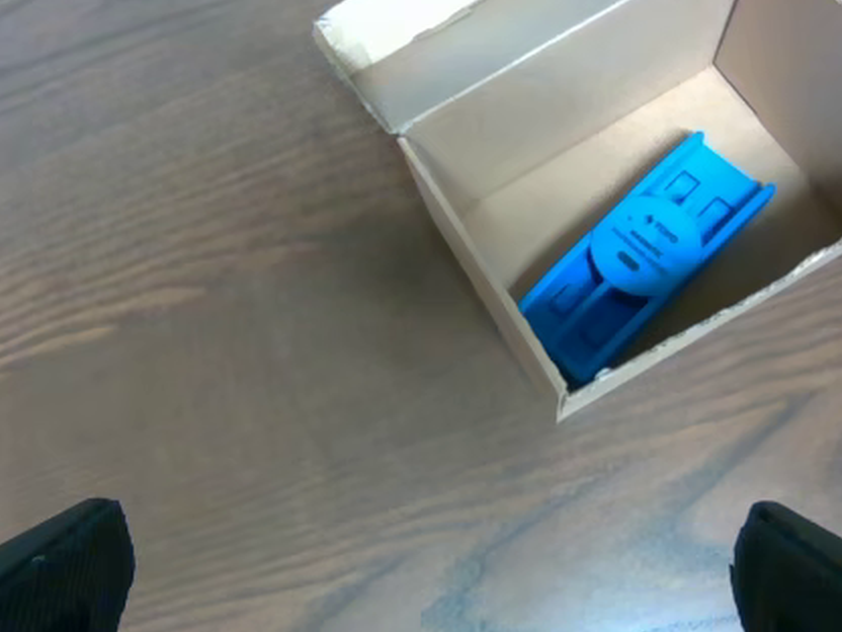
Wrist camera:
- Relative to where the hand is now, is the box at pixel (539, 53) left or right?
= right
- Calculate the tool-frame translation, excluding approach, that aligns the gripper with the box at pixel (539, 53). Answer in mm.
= 53 right / 43 up
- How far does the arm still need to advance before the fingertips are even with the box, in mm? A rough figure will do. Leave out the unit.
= 253
